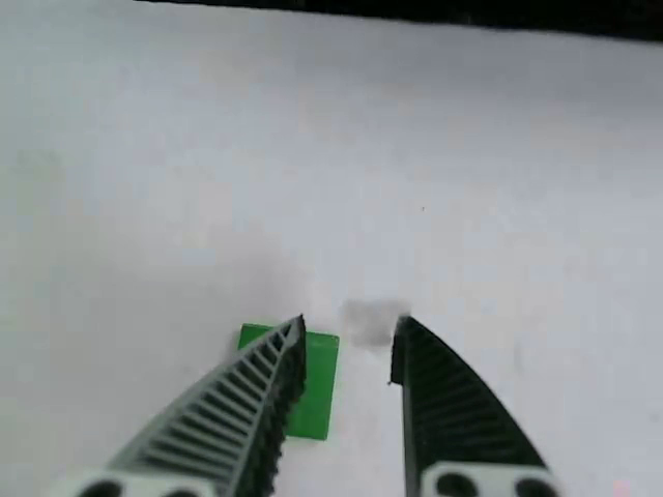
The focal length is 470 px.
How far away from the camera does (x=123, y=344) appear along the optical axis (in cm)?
17.5

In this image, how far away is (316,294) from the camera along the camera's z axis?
0.602ft

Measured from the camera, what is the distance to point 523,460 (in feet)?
0.265

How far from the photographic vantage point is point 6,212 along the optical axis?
0.190 metres

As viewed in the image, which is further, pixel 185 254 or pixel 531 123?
pixel 531 123

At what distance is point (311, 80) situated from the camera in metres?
0.217

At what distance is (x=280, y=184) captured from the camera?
0.199 metres

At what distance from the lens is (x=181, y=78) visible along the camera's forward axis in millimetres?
215

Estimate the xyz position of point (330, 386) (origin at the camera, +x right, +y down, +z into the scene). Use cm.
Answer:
(0.0, 4.9, 16.6)

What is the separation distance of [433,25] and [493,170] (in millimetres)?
81

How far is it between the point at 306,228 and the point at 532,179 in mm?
101

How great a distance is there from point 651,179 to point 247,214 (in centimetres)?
17.7

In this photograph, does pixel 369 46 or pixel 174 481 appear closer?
pixel 174 481

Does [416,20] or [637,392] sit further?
[416,20]

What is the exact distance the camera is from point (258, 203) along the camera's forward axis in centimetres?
19.6

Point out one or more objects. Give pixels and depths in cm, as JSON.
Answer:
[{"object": "green square", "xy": [316, 383], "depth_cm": 16.6}]

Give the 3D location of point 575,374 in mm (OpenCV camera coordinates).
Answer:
(92, 47, 177)

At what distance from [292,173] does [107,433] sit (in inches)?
4.75
